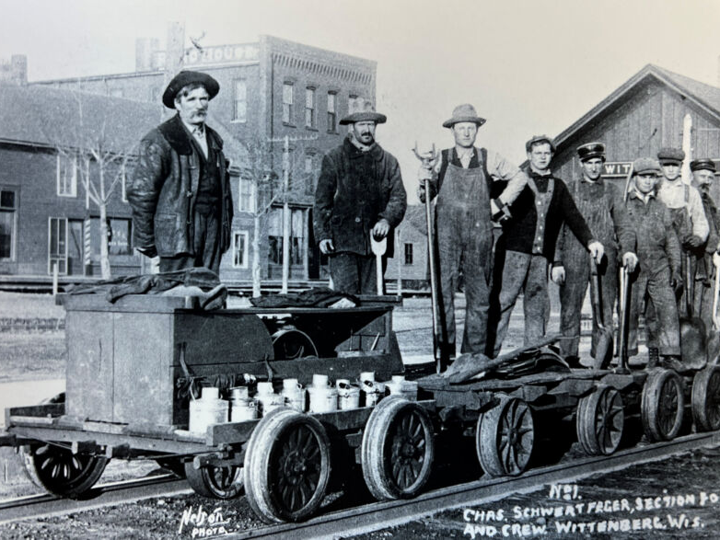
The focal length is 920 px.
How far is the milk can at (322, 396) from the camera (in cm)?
502.7
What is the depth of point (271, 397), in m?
4.828
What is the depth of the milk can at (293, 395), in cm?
495.7
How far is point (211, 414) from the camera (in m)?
4.504
